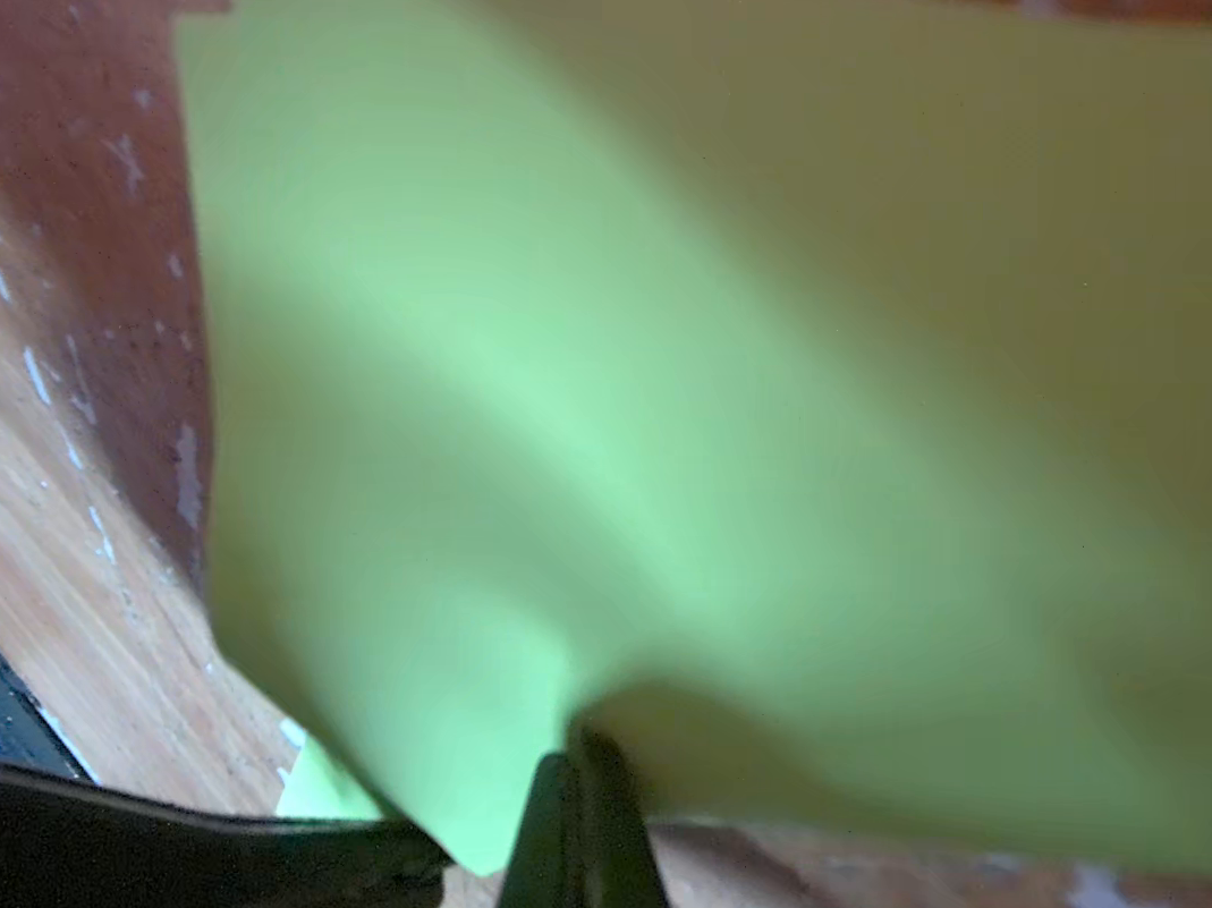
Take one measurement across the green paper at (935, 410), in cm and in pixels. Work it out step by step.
True span ≈ 7.0 cm
Opposite edges: (921, 833), (950, 1)
Apparent span = sqrt((950 - 921)^2 + (833 - 1)^2) = 833 px
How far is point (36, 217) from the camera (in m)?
0.12
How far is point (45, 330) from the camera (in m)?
0.14
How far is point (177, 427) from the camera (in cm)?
12.2
